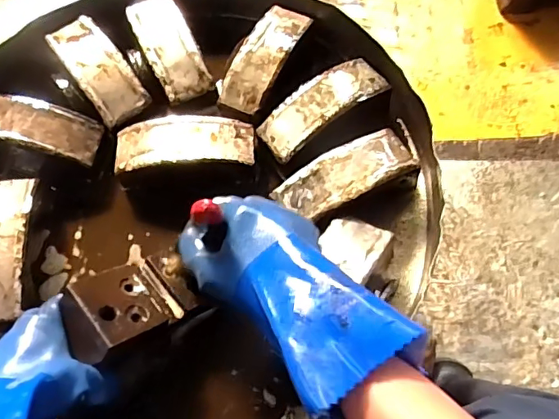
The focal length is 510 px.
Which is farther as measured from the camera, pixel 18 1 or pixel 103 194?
pixel 18 1

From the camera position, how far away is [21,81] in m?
0.62

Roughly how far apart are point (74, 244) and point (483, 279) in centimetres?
65.2

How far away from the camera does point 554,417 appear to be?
0.35 m

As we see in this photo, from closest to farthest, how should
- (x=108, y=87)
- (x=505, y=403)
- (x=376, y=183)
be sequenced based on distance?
(x=505, y=403) < (x=376, y=183) < (x=108, y=87)

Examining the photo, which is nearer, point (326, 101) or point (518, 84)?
point (326, 101)

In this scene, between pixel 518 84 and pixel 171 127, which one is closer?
pixel 171 127

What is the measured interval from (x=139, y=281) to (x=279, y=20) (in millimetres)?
363

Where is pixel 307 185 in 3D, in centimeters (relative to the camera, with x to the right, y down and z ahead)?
(3.0, -2.6, 55.0)

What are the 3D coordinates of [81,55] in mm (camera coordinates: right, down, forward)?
(-242, -189, 612)

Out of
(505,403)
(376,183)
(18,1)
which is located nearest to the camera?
(505,403)

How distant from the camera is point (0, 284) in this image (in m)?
0.50

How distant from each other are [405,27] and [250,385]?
91.9 cm

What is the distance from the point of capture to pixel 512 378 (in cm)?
80.5

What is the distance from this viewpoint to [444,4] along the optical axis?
3.875ft

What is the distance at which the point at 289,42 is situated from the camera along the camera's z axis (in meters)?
0.62

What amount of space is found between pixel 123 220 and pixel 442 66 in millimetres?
805

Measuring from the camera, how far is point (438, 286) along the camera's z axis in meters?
0.86

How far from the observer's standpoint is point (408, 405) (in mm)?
319

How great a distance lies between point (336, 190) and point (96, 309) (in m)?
0.26

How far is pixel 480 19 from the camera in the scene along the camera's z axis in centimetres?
116.4

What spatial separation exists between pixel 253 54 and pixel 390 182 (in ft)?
0.74

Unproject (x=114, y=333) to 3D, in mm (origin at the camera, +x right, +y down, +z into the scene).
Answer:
(-145, 109, 445)
